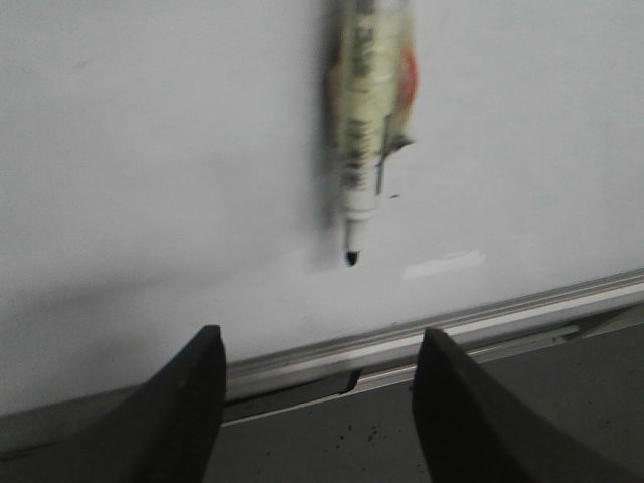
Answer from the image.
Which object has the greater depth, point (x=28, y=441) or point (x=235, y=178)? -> Point (x=28, y=441).
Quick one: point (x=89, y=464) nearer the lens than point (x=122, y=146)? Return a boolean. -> True
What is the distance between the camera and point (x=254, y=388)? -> 22.4 centimetres.
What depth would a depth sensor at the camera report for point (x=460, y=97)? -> 17.7 centimetres.
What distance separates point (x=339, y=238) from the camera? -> 19.8 centimetres.
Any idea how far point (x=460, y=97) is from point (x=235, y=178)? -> 8.5 centimetres.
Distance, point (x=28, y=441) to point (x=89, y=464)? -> 18.3 centimetres.
